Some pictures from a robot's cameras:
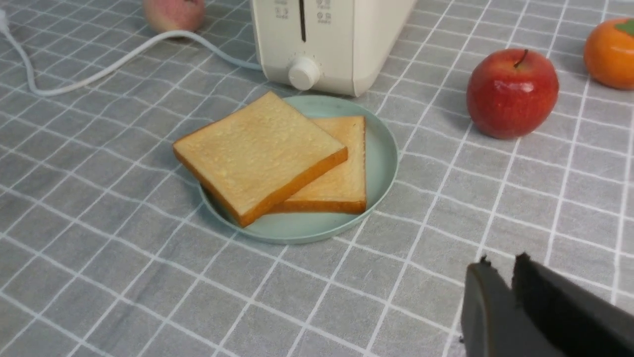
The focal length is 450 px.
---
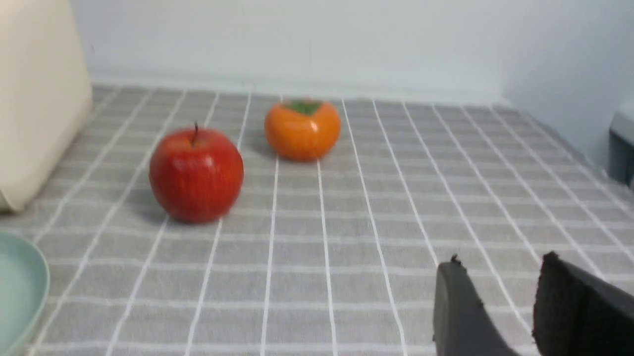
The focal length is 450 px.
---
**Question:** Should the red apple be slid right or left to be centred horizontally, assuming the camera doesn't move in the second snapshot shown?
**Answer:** right

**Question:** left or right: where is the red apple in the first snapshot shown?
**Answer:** right

